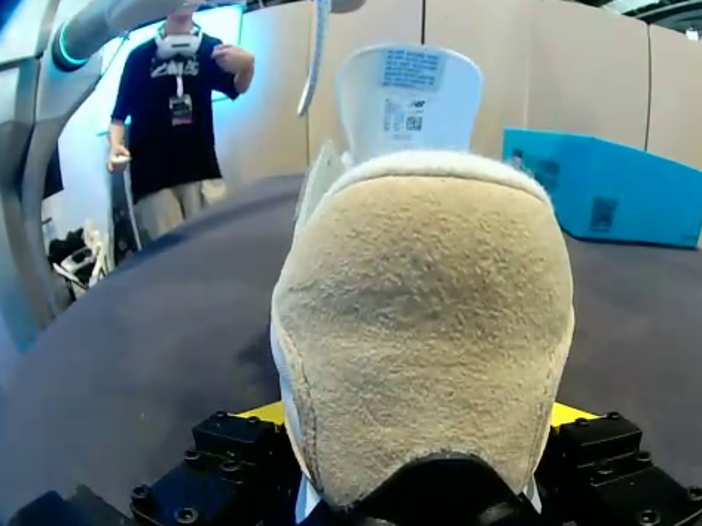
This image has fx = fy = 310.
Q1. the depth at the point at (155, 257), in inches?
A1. Close to 14.9 inches.

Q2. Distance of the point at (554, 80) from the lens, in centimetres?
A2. About 131.5 centimetres.

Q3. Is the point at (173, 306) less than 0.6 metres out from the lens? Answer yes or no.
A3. yes

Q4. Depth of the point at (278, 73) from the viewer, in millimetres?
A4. The camera is 1732 millimetres from the point at (278, 73).

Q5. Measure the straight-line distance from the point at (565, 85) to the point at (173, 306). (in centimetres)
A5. My estimate is 203.3 centimetres.

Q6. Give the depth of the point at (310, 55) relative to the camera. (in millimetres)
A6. I'd say 1692 millimetres.

